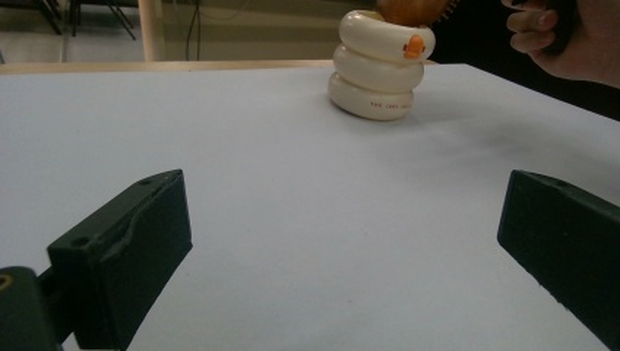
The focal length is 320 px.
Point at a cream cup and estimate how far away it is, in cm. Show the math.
Location: (388, 76)
Edges: (333, 62), (419, 81)
Apparent size = √((419 − 333)² + (81 − 62)²) = 88 px
True size ≈ 9.5 cm
Depth = focal length × true size ÷ apparent size = 320 × 9.5 ÷ 88 = 34.5 cm
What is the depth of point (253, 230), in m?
0.195
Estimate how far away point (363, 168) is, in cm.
27.2
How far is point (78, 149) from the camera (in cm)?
23.1
